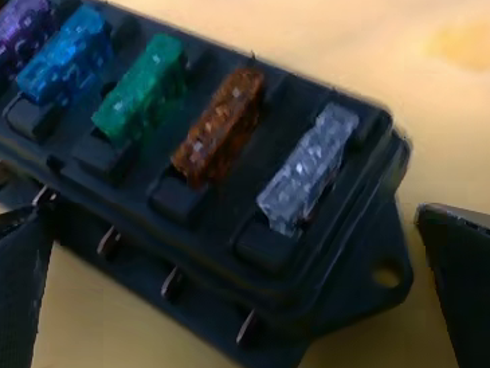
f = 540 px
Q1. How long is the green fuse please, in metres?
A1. 0.021 metres.

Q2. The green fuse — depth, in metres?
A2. 0.097 metres.

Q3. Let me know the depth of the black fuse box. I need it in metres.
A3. 0.086 metres.

